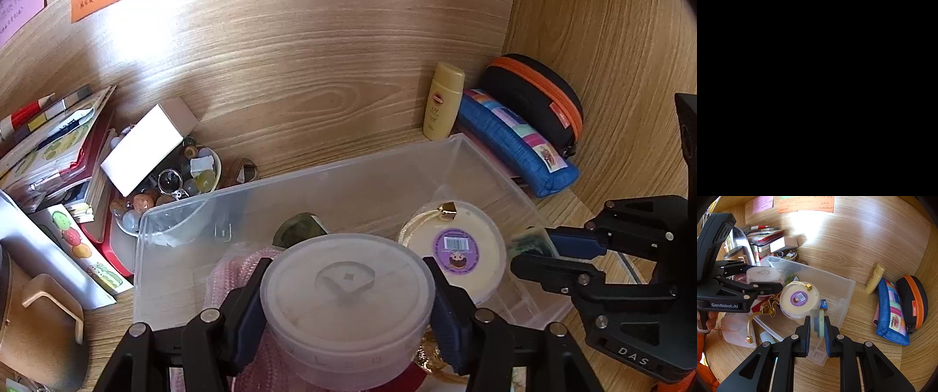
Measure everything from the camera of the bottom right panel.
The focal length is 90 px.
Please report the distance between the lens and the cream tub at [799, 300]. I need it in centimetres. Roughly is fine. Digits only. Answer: 15
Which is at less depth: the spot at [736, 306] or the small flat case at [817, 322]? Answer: spot at [736, 306]
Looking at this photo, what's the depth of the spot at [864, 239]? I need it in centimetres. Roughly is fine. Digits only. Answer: 21
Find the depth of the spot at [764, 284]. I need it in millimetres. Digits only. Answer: 115
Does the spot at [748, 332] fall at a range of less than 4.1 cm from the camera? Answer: no
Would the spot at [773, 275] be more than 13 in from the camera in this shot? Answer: no
